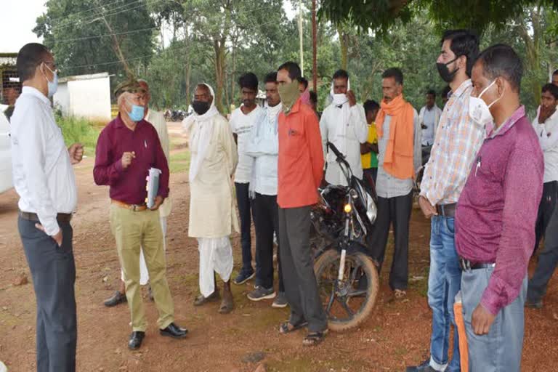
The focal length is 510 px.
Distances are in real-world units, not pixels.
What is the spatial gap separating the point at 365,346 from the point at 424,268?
6.35ft

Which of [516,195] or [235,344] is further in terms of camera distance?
[235,344]

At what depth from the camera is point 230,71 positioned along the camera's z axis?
38281 millimetres

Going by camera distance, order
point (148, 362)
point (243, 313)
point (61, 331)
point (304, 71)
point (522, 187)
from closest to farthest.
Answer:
point (522, 187) < point (61, 331) < point (148, 362) < point (243, 313) < point (304, 71)

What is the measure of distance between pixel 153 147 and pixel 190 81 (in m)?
56.3

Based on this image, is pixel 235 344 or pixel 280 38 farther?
pixel 280 38

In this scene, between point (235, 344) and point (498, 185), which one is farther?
point (235, 344)

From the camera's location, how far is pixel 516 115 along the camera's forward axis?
6.84 ft

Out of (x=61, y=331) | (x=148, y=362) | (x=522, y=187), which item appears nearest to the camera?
(x=522, y=187)

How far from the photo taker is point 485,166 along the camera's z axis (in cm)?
214

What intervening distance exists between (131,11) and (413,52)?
26.5 metres

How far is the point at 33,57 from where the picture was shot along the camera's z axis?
10.1ft

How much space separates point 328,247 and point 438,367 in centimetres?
134

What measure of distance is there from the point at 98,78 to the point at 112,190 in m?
28.0

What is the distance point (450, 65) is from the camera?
129 inches

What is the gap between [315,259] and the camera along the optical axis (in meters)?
4.38

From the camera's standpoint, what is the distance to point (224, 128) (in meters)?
4.77

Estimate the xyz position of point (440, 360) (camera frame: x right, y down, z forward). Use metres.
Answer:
(1.08, 1.17, 3.42)

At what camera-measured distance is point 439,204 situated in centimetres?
318

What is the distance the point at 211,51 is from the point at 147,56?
1468cm

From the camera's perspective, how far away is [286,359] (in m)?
3.85

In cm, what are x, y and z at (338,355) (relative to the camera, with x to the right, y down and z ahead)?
(45, 129, 387)

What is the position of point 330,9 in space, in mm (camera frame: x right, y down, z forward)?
(596, -2051, 5938)
